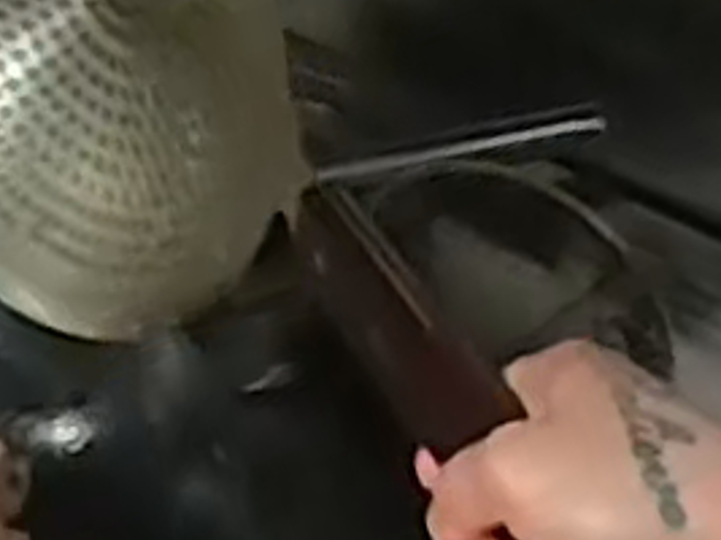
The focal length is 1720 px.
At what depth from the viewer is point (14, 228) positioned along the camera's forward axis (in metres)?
0.82

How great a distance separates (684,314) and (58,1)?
538 mm

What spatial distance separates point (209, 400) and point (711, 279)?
1.401 feet

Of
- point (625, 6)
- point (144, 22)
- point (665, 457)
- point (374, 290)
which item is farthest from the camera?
point (625, 6)

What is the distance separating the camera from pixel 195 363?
2.888 ft

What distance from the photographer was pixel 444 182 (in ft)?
4.04

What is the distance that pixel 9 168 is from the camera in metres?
0.83

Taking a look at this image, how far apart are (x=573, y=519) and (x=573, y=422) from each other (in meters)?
0.03

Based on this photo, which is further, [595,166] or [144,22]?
[595,166]

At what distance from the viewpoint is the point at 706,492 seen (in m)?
0.44

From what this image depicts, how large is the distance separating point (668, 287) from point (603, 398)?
737 mm

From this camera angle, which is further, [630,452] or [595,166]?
[595,166]

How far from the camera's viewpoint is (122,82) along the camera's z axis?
804mm

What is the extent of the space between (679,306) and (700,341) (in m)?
0.03

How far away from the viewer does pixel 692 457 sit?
1.470ft

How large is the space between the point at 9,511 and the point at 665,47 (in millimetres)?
582

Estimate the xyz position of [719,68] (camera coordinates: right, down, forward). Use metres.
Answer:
(0.243, -0.138, 1.198)

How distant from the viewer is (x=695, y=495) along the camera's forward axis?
44.3 cm

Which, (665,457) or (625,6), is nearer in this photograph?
(665,457)

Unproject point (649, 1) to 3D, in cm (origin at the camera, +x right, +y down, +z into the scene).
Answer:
(19.8, -18.6, 120.6)

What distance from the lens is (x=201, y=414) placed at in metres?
0.88

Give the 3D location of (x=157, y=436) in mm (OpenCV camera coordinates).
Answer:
(-103, 85, 876)

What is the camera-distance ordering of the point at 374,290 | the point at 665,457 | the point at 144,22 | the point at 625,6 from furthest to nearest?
the point at 625,6 > the point at 144,22 > the point at 374,290 > the point at 665,457
